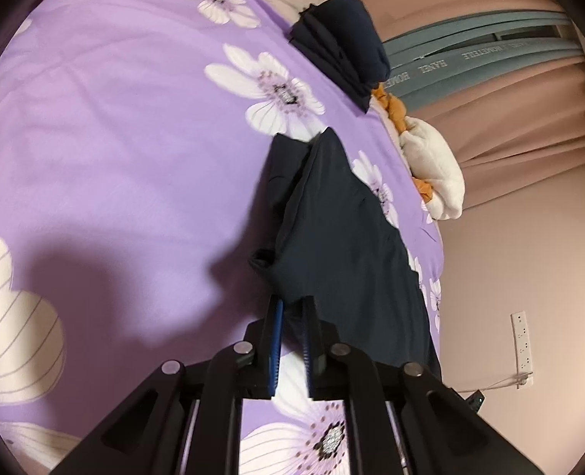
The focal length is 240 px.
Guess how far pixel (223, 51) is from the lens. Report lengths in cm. ~22.8 cm
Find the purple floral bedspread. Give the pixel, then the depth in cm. (124, 146), 11.8 cm
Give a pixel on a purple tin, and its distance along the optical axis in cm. can't see any purple tin
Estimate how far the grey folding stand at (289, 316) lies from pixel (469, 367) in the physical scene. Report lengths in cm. not in view
